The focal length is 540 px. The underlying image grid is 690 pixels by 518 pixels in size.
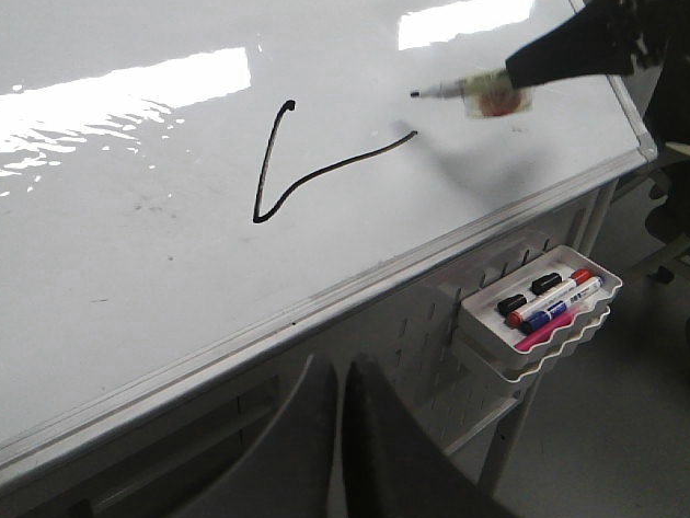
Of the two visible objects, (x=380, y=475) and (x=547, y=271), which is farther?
(x=547, y=271)

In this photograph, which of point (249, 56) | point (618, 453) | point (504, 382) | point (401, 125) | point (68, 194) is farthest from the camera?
point (618, 453)

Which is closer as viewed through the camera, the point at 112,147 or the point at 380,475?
the point at 380,475

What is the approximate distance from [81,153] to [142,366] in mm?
121

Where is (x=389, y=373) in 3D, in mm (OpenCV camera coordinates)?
(45, 116, 554)

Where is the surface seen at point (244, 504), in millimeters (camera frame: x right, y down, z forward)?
(-12, 28, 64)

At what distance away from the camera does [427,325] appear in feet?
1.825

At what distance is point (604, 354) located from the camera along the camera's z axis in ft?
5.279

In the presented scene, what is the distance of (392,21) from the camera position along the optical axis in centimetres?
43.5

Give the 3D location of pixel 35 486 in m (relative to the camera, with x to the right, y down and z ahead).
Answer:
(-0.170, 0.125, 0.304)

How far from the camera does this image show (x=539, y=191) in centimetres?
47.6

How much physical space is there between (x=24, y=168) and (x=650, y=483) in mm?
1467

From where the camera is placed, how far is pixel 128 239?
11.72 inches

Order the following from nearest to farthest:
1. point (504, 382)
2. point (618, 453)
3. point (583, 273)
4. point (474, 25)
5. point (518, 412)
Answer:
point (474, 25) → point (504, 382) → point (583, 273) → point (518, 412) → point (618, 453)

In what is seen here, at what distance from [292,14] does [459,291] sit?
0.319 meters

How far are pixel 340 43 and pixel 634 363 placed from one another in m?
1.526

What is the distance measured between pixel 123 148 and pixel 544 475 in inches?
50.45

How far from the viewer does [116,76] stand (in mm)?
316

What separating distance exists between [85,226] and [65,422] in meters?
0.099

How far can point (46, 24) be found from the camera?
0.304 meters

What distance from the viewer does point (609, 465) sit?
1.330m

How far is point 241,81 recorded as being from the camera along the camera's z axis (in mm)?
356

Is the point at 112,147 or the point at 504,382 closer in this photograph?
the point at 112,147
